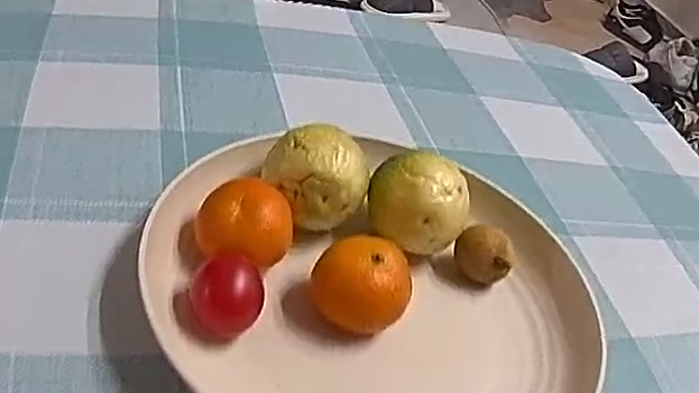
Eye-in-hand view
Which is at a greater distance from the camera, the red tomato at (227, 285) or the small brown fruit at (483, 249)? Answer in a sentence. Between the red tomato at (227, 285) and the small brown fruit at (483, 249), the object deeper in the scene is the small brown fruit.
Is the red tomato at (227, 285) more than 80 mm wide, edge to edge? Yes or no? no
What's the camera depth reading for the cream plate? Answer in a sentence. The camera is separated from the cream plate by 325 mm.
